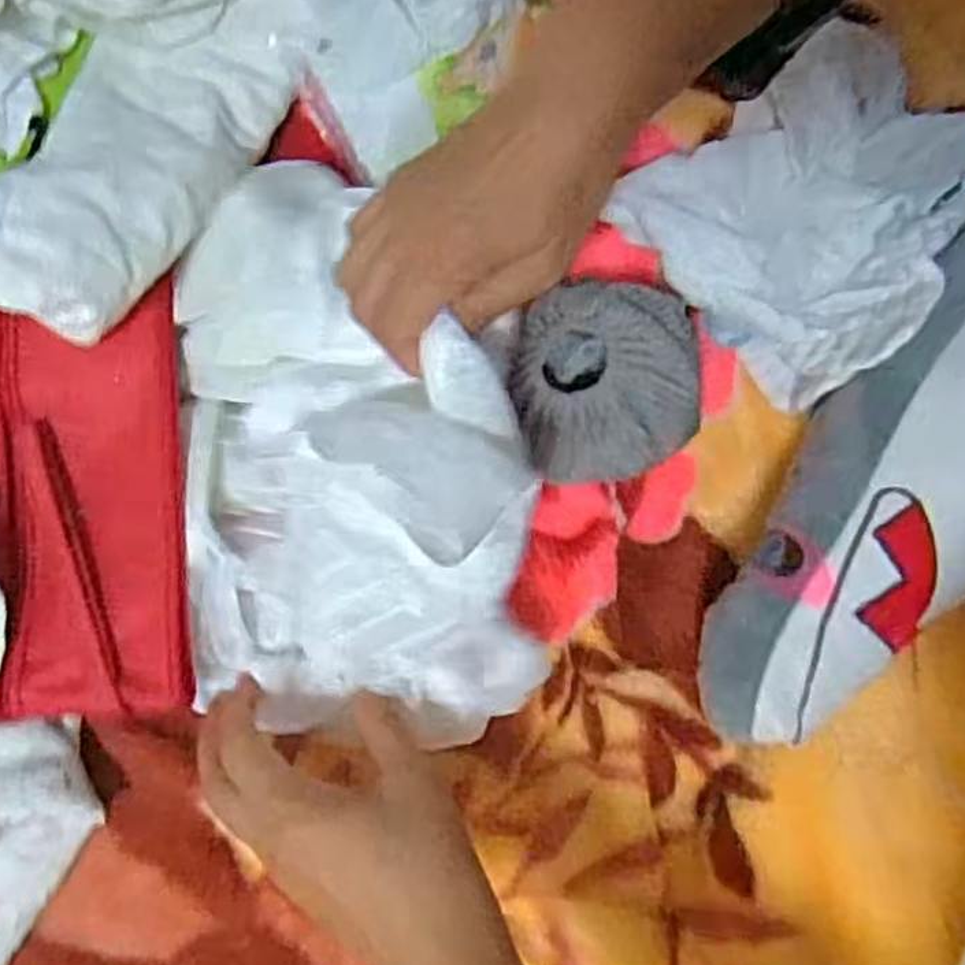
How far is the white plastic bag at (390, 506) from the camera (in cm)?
37.5
